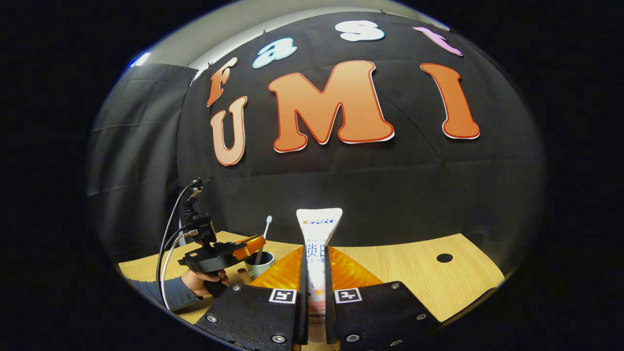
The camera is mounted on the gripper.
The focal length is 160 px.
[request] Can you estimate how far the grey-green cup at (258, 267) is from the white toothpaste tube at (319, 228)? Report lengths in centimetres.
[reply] About 22.4 centimetres apart.
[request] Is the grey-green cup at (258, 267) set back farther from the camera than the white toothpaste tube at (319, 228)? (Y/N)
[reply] Y.
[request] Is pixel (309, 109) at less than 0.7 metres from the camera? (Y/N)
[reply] Y.
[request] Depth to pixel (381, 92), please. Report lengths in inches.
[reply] Roughly 13.0 inches from the viewpoint.
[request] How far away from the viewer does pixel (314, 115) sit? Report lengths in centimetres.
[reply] Its depth is about 41.3 centimetres.
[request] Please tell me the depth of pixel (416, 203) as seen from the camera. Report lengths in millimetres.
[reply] 370 millimetres, roughly.
